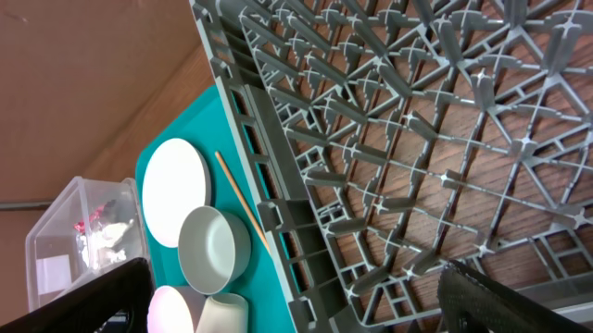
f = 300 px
Camera-to-spot at (582,156) range, in millimetres?
228 millimetres, roughly.
Okay, how far behind the spot at (490,215) does the spot at (208,228) sit, in millimetres?
That's about 199 millimetres.
how far away is the spot at (355,303) from the spot at (397,252)
(Unit: millimetres)
My estimate is 73 millimetres.
what's the real distance the spot at (435,240) to the spot at (482,37)
(Unit: millimetres)
About 198 millimetres apart.
what is distance of the spot at (397,252) to the camera
(Unit: millimetres)
The camera is 310 millimetres from the spot at (397,252).
